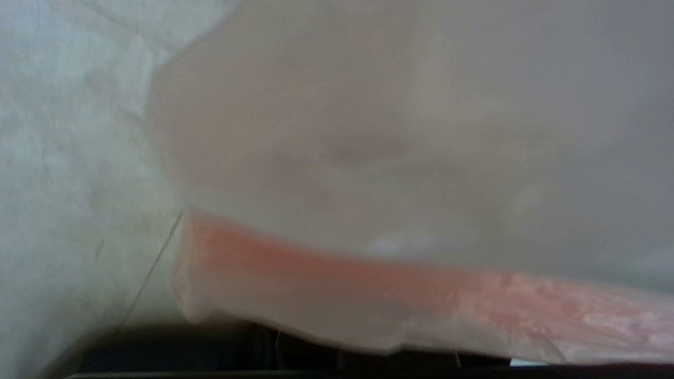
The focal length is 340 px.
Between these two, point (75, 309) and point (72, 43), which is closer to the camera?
point (72, 43)

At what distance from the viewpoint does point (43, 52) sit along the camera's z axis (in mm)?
287

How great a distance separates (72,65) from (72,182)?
0.131 meters

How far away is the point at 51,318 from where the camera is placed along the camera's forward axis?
1.492 feet

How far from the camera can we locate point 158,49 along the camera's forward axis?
0.988ft

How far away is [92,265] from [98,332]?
126 mm

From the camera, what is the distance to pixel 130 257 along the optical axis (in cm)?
43.2

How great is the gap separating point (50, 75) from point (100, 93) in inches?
1.53

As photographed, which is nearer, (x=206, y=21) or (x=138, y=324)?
(x=206, y=21)

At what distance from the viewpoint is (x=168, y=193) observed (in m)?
0.392

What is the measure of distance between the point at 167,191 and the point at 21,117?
14.2 cm

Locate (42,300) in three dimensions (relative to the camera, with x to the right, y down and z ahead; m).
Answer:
(-0.382, 0.139, 0.440)

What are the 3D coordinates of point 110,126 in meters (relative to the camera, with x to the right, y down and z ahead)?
(-0.223, -0.067, 0.334)

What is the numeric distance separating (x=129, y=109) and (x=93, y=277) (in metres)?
0.247

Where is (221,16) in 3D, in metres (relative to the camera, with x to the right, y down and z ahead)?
(-0.099, -0.152, 0.292)

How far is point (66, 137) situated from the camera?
0.333 m

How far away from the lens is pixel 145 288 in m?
0.462

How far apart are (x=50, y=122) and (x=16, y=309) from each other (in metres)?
0.284

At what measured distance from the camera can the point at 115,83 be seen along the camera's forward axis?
1.023 ft

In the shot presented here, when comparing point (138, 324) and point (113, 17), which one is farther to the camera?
point (138, 324)

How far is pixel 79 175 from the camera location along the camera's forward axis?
1.179ft
